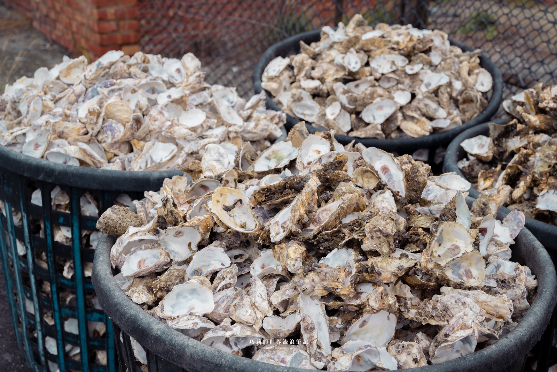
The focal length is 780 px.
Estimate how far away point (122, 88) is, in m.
1.624
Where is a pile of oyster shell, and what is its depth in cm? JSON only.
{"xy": [380, 81], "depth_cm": 185.8}
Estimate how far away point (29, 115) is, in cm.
158.7
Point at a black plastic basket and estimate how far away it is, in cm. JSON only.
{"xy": [381, 143], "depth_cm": 175.7}
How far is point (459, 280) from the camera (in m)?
1.215
